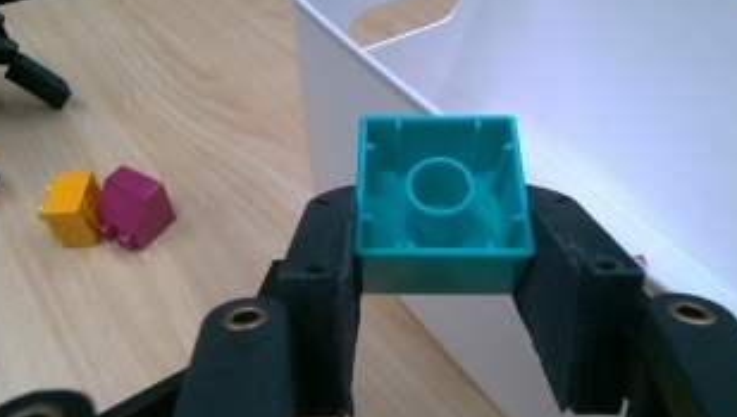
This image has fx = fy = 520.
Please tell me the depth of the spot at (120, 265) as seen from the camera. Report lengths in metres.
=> 0.301 metres
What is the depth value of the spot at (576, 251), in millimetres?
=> 72 millimetres
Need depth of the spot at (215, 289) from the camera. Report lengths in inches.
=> 11.5 inches
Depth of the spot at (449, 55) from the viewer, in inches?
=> 13.4 inches
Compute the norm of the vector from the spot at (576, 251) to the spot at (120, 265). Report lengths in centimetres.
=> 28.6 centimetres
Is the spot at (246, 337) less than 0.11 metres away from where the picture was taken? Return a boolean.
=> True
